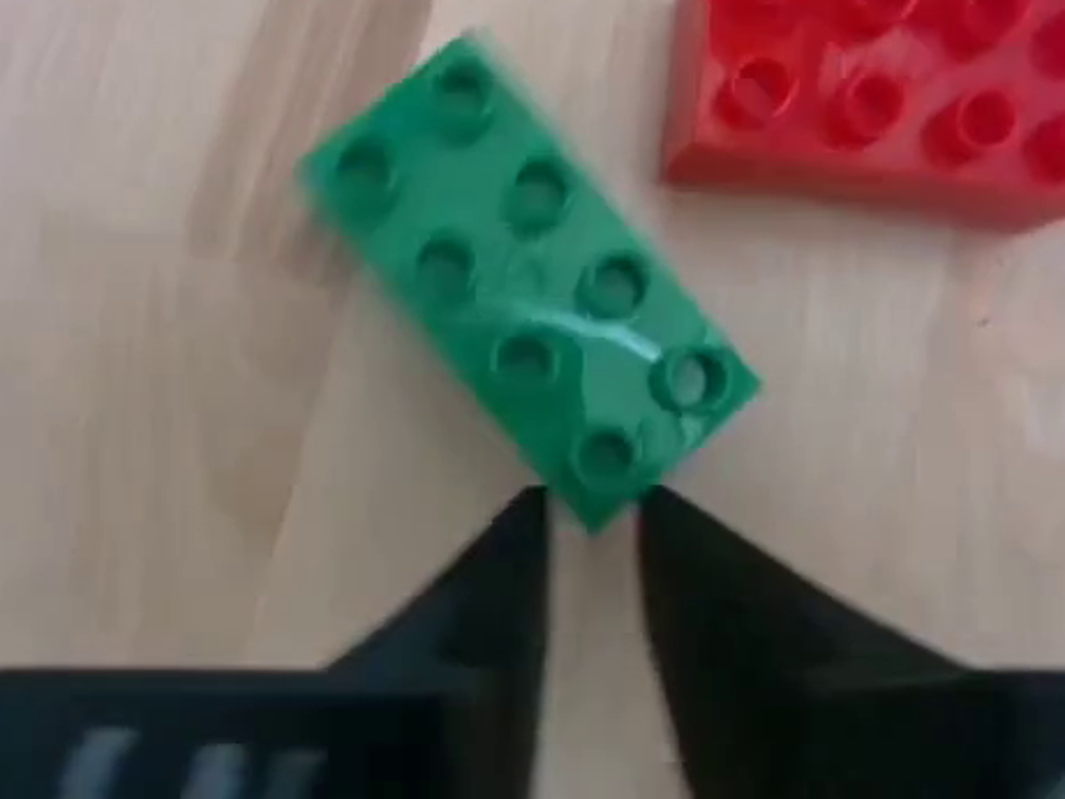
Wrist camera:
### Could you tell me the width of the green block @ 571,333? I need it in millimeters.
roughly 30 millimeters

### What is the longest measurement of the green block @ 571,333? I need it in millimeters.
It measures roughly 63 millimeters.

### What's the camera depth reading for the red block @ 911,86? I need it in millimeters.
Estimated at 107 millimeters.

